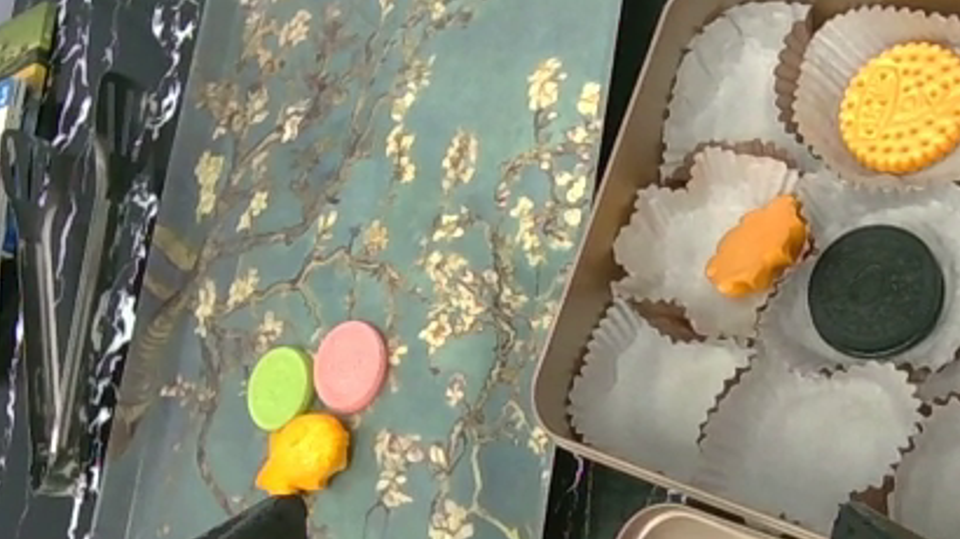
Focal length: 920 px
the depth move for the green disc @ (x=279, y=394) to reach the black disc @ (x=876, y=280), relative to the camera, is closer
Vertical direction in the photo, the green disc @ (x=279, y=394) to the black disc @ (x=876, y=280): up.
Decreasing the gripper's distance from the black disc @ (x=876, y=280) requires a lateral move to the right.
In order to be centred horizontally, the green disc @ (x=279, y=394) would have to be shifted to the right.
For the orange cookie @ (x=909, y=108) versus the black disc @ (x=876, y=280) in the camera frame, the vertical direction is up.
